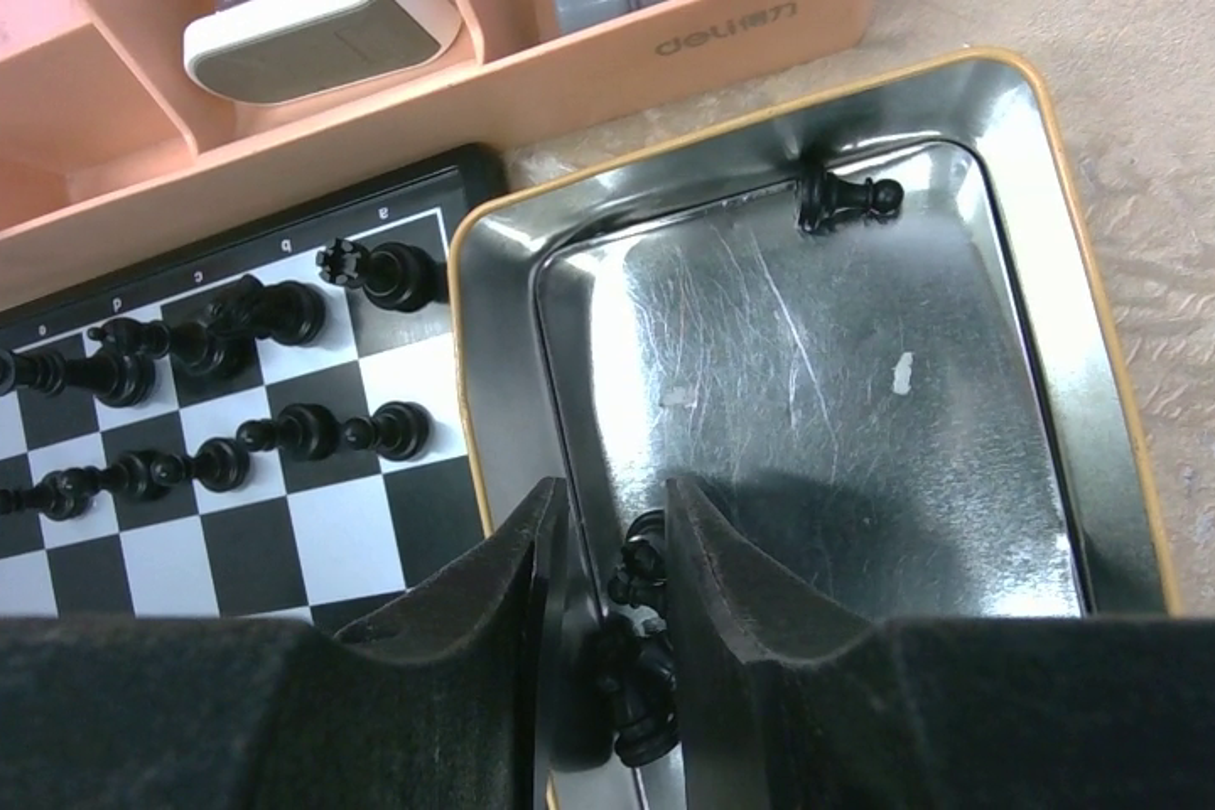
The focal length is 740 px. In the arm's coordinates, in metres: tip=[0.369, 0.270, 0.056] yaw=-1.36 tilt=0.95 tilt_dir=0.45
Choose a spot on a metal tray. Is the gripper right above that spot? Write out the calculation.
Metal tray: pixel (859, 372)
Going straight down, the gripper lands at: (659, 480)
Offset right in the picture ≈ 0.048 m
Offset up in the picture ≈ 0.027 m
Picture right, in the arm's axes = (cos(yaw), sin(yaw)) = (cos(-1.36), sin(-1.36)) = (0.209, -0.978)
Picture up, in the arm's axes = (-sin(yaw), cos(yaw)) = (0.978, 0.209)
Move = offset right × picture right + offset up × picture up = 0.048 × (0.209, -0.978) + 0.027 × (0.978, 0.209) = (0.036, -0.041) m
Goal = tip + move = (0.369, 0.270) + (0.036, -0.041) = (0.405, 0.229) m
Length of the move = √(0.036² + (-0.041)²) = 0.055 m
Lined up (within 0.02 m)? 0.055 ≥ 0.02, so no
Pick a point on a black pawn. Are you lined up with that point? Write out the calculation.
Black pawn: pixel (392, 431)
Going straight down, the gripper lands at: (659, 480)
Offset right in the picture ≈ -0.066 m
Offset up in the picture ≈ 0.012 m
Picture right, in the arm's axes = (cos(yaw), sin(yaw)) = (cos(-1.36), sin(-1.36)) = (0.209, -0.978)
Picture up, in the arm's axes = (-sin(yaw), cos(yaw)) = (0.978, 0.209)
Move = offset right × picture right + offset up × picture up = -0.066 × (0.209, -0.978) + 0.012 × (0.978, 0.209) = (-0.002, 0.067) m
Goal = tip + move = (0.369, 0.270) + (-0.002, 0.067) = (0.367, 0.337) m
Length of the move = √((-0.002)² + 0.067²) = 0.067 m
Lined up (within 0.02 m)? 0.067 ≥ 0.02, so no
